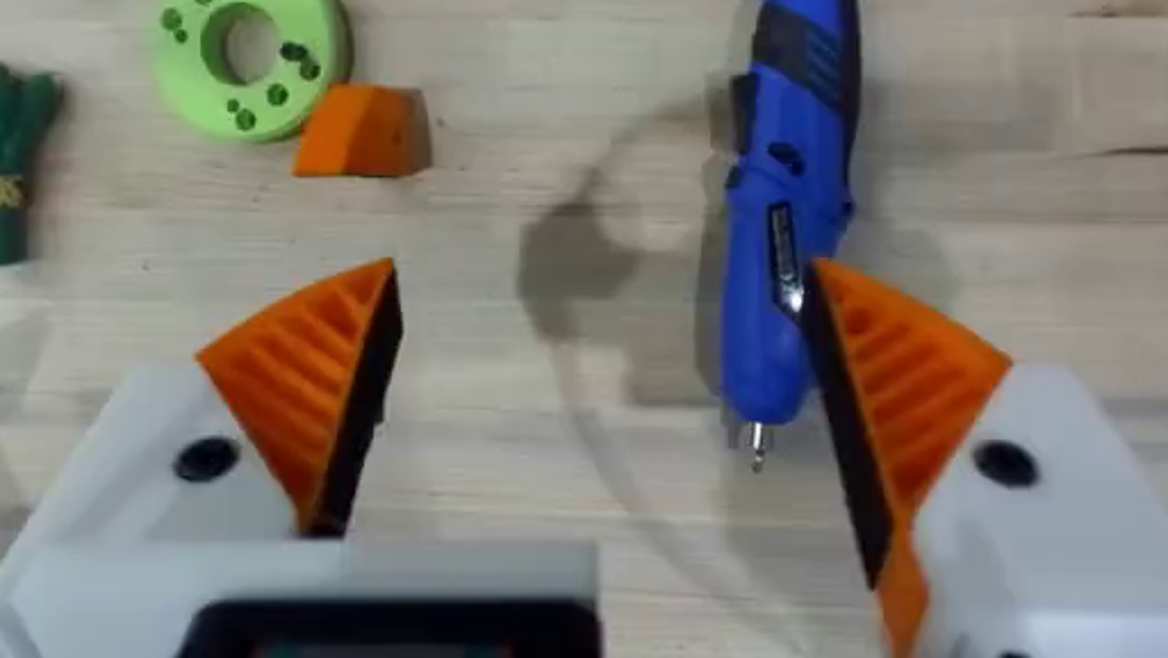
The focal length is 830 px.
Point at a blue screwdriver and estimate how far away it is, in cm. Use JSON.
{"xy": [798, 89], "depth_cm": 34.5}
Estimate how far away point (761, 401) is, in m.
0.351
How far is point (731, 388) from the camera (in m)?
0.356
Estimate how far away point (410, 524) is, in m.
0.412
